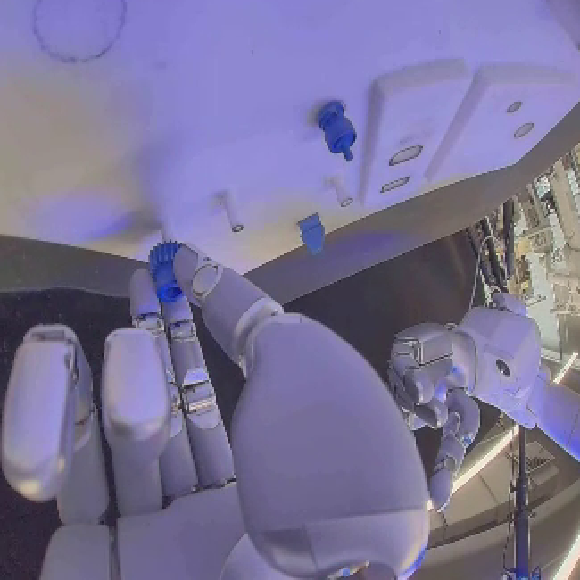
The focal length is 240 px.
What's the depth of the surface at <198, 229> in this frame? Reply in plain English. The depth is 6.2 inches.
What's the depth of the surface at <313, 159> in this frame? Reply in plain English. The depth is 5.5 inches.
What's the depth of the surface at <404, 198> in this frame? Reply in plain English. The depth is 9.7 inches.
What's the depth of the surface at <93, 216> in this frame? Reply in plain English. The depth is 3.6 inches.
